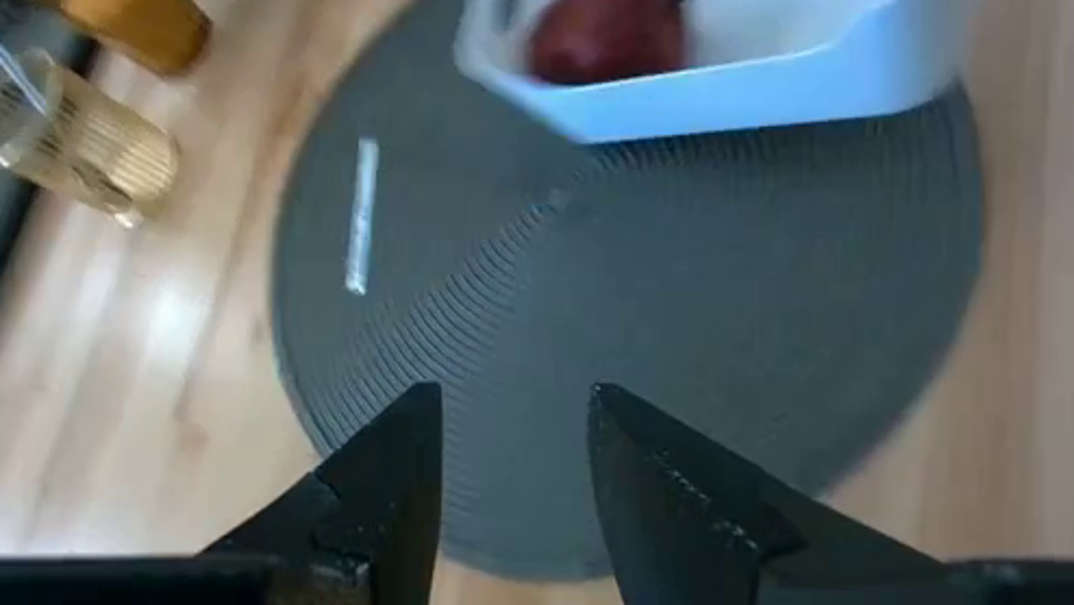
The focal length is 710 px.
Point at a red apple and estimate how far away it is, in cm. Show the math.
Position in the image: (607, 35)
Endpoints: (532, 36), (682, 12)
Size in the image = √((682 − 532)² + (36 − 12)²) = 152 px
True size ≈ 7.3 cm
Distance = focal length × true size ÷ size in the image = 710 × 7.3 ÷ 152 = 34.1 cm
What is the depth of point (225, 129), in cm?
51.0
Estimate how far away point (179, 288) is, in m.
0.48
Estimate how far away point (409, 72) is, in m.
0.45
